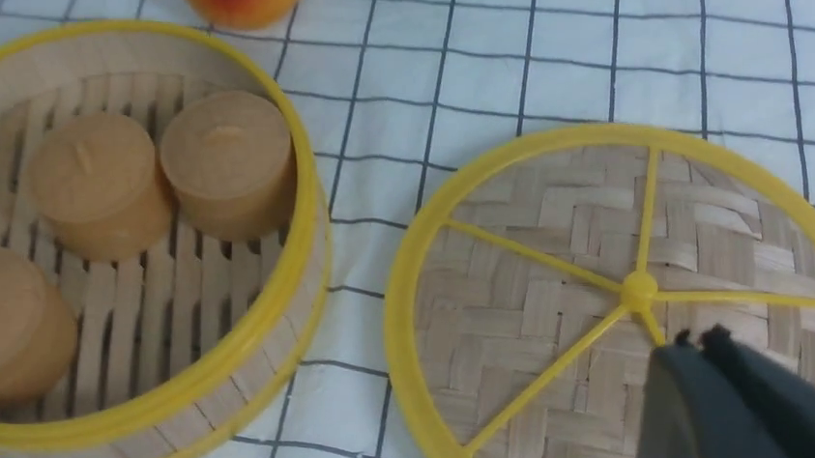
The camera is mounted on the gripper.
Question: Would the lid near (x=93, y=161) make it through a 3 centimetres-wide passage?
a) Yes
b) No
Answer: b)

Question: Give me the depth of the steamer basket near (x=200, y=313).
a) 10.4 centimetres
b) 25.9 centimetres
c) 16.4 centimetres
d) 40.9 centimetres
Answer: d)

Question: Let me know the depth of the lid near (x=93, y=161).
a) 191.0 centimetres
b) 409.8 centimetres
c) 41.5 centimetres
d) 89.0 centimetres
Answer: c)

